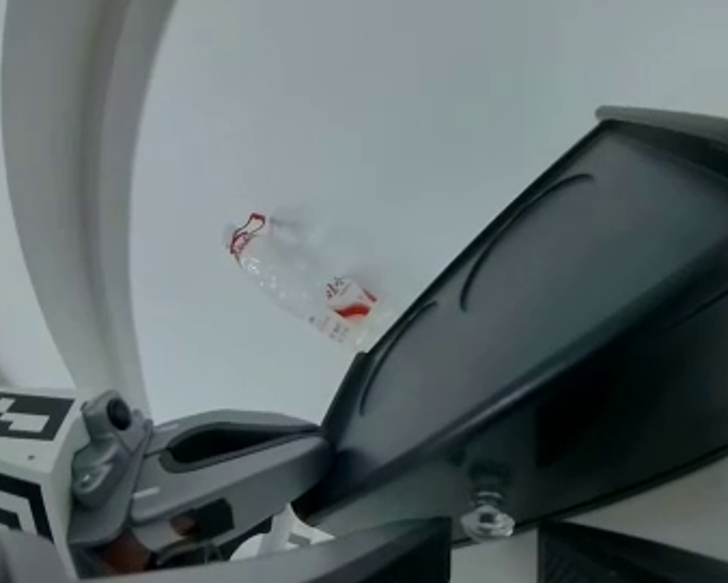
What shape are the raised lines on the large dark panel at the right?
They are curved, like arcs.
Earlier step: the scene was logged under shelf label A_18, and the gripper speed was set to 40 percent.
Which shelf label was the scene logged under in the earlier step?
A_18
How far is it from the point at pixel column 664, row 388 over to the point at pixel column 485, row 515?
7.6 centimeters
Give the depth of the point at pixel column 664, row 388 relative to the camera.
6.3 centimeters
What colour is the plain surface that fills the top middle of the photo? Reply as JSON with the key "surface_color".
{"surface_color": "light grey"}
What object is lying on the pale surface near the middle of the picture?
A clear plastic bottle
